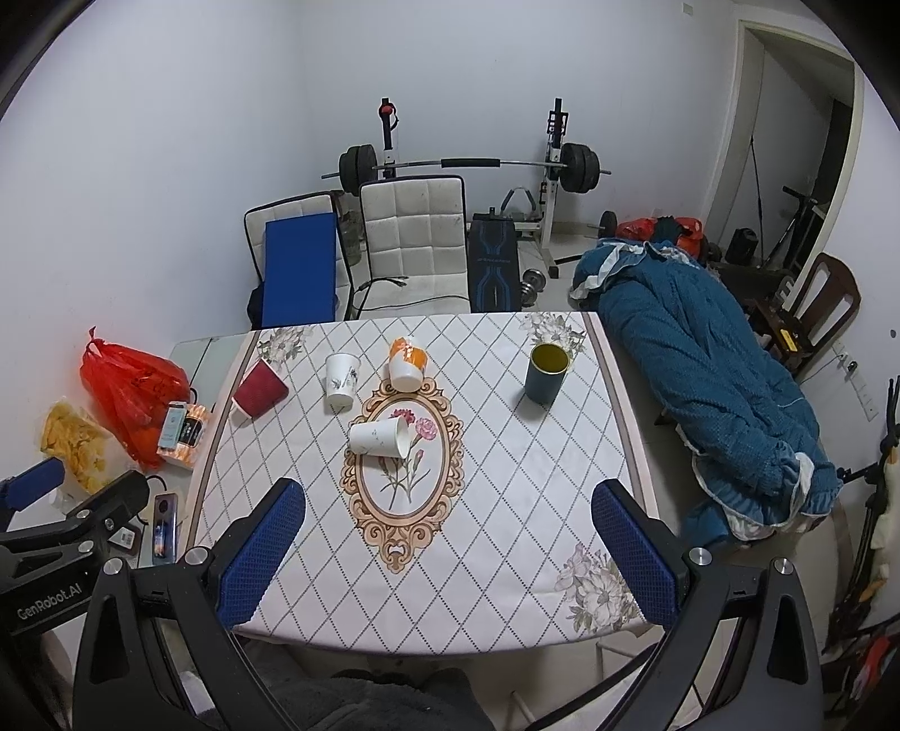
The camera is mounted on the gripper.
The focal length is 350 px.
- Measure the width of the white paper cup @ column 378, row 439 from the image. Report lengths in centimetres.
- roughly 6.2 cm
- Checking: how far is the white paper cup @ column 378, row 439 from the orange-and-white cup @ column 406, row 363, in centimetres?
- I get 15.4 cm.
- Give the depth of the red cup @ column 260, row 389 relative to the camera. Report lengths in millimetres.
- 607 mm, roughly.
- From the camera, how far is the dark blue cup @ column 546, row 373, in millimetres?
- Estimated at 552 mm.
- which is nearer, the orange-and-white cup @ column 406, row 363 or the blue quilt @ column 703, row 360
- The orange-and-white cup is closest.
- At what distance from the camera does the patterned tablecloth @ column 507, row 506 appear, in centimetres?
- It's roughly 51.9 cm from the lens.
